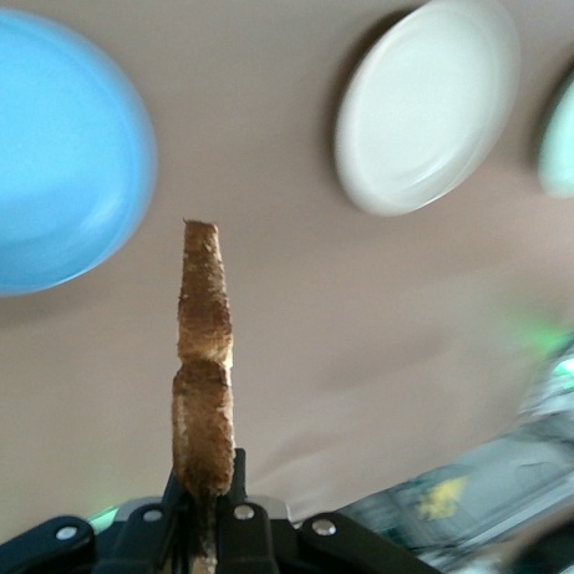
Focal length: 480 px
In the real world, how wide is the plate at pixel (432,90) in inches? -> 9.1
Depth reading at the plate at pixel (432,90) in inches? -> 18.4
